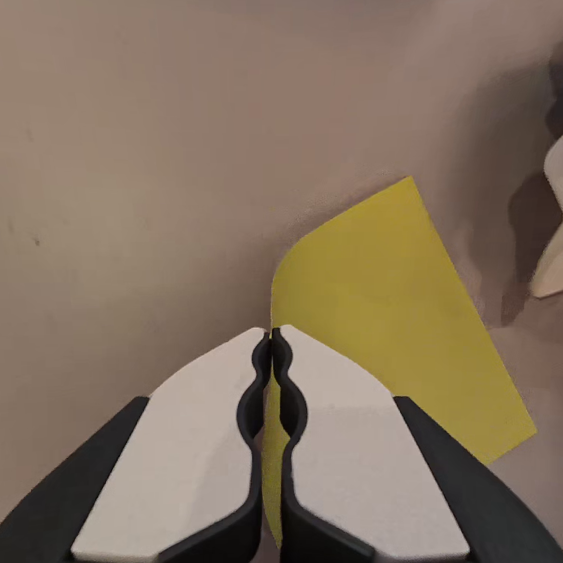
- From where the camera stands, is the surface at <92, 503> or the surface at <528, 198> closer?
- The surface at <92, 503>
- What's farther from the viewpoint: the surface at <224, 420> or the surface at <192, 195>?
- The surface at <192, 195>
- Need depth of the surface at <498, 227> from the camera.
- Approx. 23.0 cm
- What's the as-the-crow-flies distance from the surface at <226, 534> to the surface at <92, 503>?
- Approx. 2.4 cm
